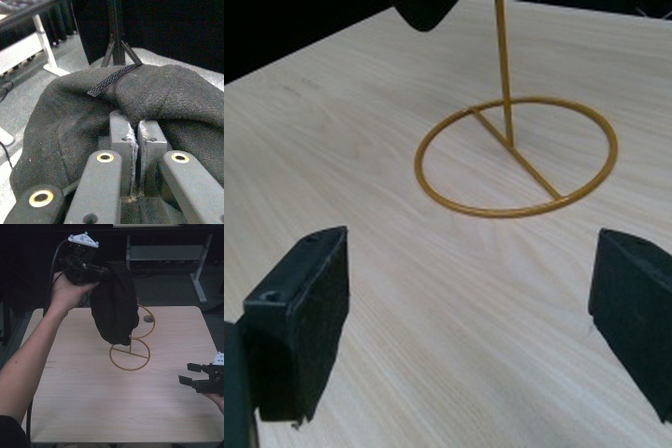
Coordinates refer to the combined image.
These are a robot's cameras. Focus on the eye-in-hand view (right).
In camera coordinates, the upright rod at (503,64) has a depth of 11.6 inches.
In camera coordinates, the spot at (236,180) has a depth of 15.0 inches.
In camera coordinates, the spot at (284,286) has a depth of 2.8 inches.
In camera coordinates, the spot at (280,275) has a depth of 3.0 inches.
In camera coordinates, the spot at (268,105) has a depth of 19.4 inches.
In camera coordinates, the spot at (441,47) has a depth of 20.2 inches.
